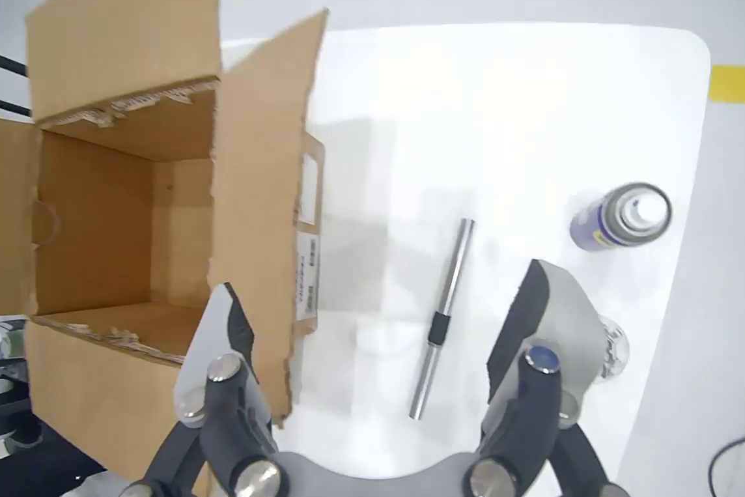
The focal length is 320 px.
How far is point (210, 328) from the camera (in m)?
0.097
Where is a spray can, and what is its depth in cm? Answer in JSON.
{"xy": [622, 219], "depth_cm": 20.4}
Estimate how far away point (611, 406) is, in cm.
29.2
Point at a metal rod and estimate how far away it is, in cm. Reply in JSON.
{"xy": [449, 296], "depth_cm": 33.5}
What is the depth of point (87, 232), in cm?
40.7
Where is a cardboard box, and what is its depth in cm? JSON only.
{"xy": [132, 198], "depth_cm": 45.2}
